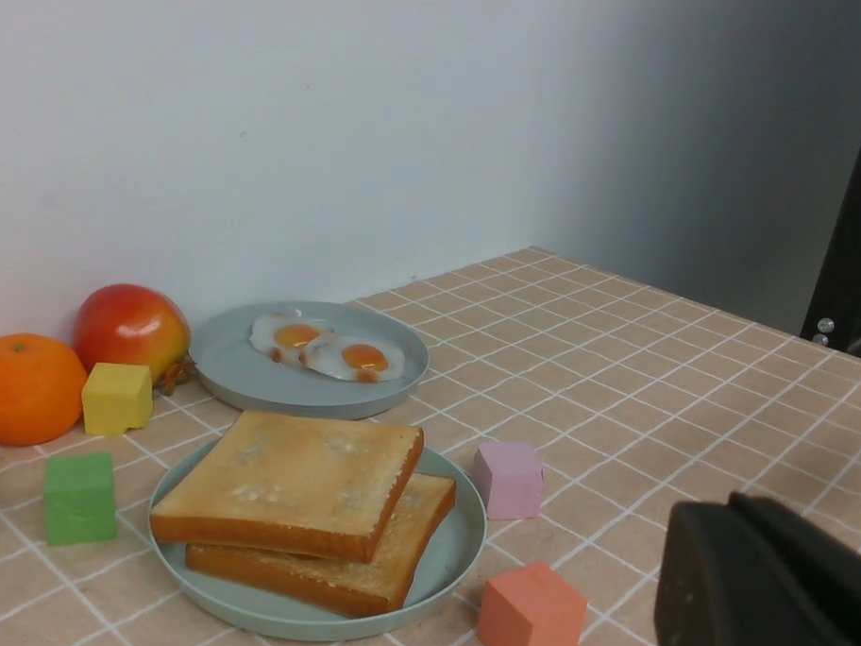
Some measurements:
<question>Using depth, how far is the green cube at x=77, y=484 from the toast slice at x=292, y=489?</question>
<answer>120mm</answer>
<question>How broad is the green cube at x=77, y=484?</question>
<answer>36mm</answer>
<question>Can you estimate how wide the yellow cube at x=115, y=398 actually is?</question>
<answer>44mm</answer>
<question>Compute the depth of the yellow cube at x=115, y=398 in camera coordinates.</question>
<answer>551mm</answer>
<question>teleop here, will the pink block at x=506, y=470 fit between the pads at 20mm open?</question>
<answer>nope</answer>
